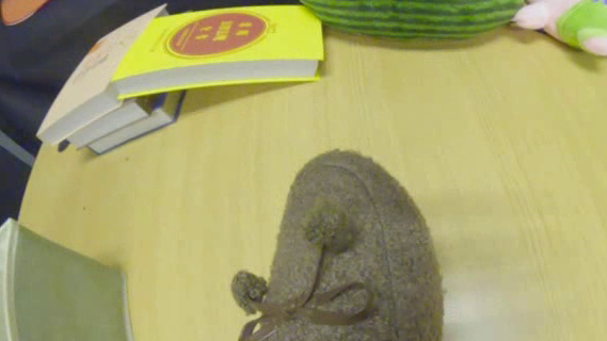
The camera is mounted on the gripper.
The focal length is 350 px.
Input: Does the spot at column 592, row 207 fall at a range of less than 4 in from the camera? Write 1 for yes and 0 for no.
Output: 0
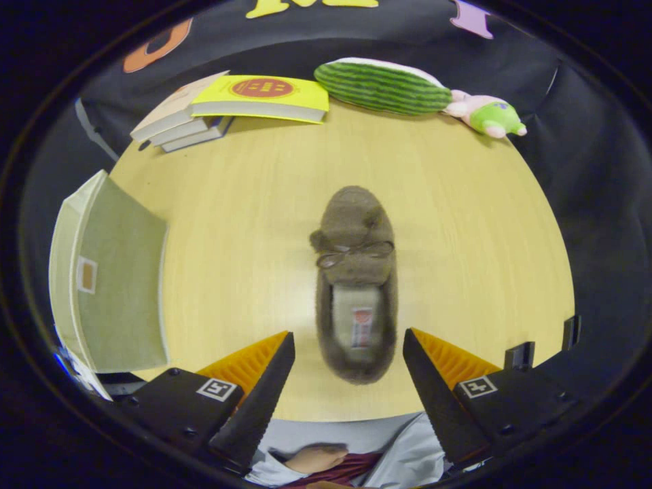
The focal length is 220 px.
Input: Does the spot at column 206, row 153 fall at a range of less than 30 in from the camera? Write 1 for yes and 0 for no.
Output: 1
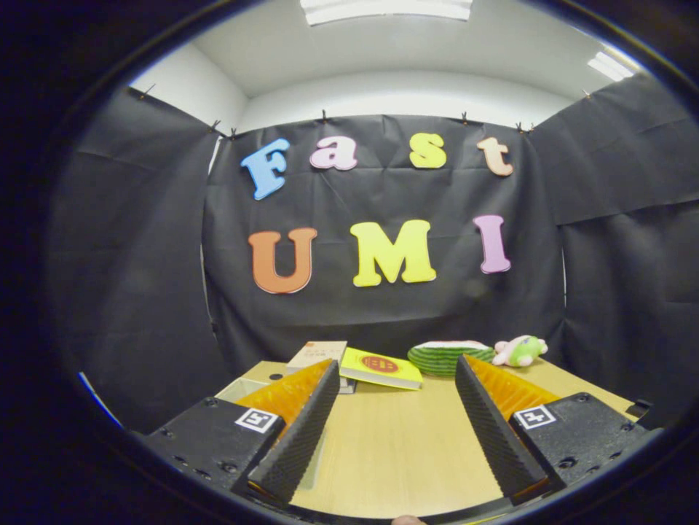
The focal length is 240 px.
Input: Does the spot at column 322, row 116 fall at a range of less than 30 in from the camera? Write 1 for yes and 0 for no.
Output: 0
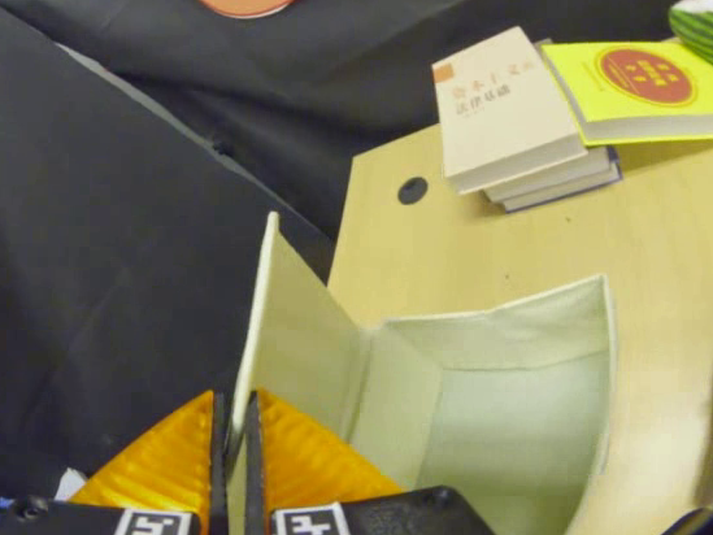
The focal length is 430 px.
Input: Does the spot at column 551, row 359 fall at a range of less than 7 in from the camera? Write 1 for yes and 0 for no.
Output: 0
